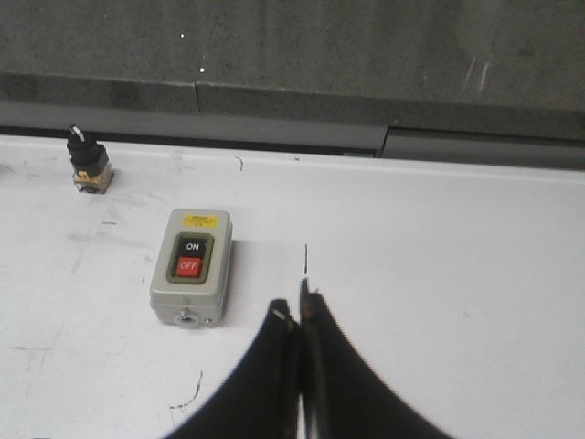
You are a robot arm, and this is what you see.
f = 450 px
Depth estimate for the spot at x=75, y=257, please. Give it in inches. 17.1 inches
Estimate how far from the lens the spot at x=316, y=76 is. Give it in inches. 20.1 inches
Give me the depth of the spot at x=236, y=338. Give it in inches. 15.1 inches
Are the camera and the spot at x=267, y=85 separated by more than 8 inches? yes
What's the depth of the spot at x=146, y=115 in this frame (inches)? 20.9 inches
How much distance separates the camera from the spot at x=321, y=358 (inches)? 3.2 inches
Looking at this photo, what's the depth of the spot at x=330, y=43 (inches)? 22.4 inches
